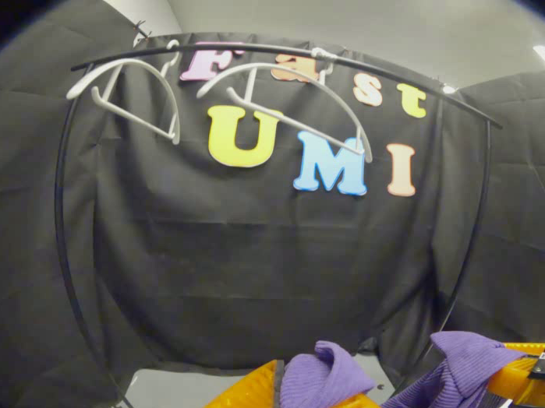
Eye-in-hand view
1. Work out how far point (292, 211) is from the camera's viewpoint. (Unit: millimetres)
977 millimetres
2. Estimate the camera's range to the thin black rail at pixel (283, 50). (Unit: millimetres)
349 millimetres
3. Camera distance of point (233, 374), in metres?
0.920 metres
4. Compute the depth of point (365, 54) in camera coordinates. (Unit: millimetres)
1058 millimetres
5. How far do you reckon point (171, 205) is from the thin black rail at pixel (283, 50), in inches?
30.4 inches
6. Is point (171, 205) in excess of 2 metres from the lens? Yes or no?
no
